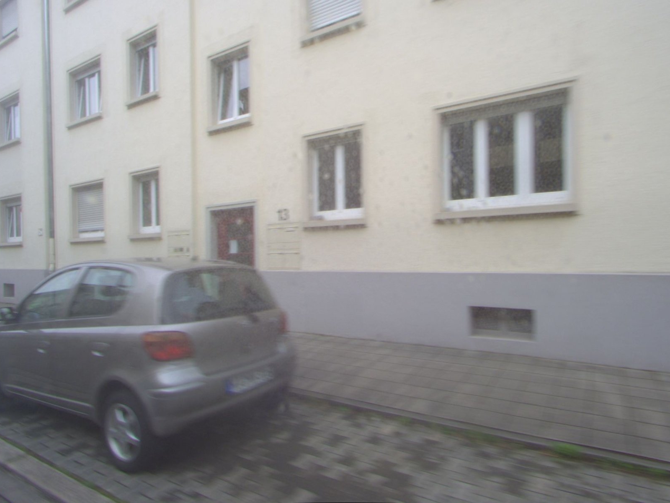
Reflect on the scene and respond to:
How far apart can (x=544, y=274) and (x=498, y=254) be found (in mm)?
610

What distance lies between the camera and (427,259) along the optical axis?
5.97m

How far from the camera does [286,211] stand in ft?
24.4

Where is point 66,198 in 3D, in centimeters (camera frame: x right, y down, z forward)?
(-764, -147, 1195)

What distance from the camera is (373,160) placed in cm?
647

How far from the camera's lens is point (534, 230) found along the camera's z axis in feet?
17.1

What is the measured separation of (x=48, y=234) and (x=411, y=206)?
11238mm

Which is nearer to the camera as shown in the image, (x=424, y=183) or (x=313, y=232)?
(x=424, y=183)

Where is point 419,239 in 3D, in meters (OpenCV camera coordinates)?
(1.25, -0.18, 6.04)

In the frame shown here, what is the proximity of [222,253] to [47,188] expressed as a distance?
7035mm

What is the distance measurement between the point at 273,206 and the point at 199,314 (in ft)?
15.3

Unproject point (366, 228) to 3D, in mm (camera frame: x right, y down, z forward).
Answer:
(505, -354, 6531)

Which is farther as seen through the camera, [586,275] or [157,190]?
[157,190]

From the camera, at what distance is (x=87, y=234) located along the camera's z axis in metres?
11.6

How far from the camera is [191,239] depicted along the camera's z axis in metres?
8.91

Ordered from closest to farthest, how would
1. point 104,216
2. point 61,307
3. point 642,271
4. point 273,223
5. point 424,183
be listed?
point 61,307, point 642,271, point 424,183, point 273,223, point 104,216

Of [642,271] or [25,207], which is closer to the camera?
[642,271]

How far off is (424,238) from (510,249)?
1194 millimetres

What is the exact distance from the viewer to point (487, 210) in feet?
18.5

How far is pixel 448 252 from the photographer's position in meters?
5.81

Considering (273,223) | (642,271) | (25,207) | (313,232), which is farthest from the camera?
(25,207)

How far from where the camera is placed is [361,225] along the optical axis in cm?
657

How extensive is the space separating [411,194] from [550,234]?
195 cm
